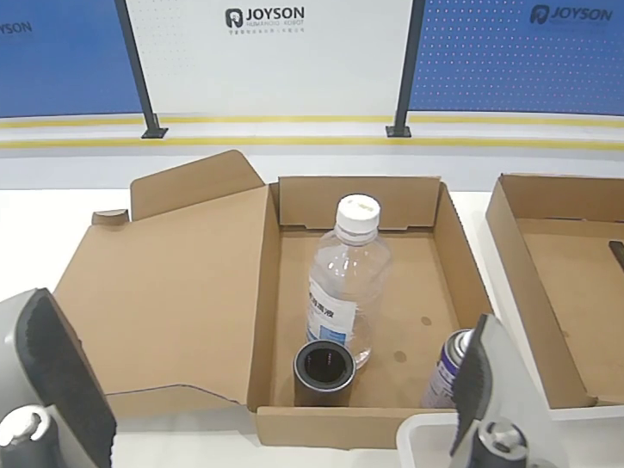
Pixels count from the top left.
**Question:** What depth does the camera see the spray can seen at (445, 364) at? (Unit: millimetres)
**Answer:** 316 millimetres, roughly.

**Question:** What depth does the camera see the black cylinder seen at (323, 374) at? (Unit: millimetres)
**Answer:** 351 millimetres, roughly.

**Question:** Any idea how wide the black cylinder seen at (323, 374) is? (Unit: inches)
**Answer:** Probably around 2.0 inches.

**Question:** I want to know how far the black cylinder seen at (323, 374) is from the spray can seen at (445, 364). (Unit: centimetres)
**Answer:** ~9.7 centimetres

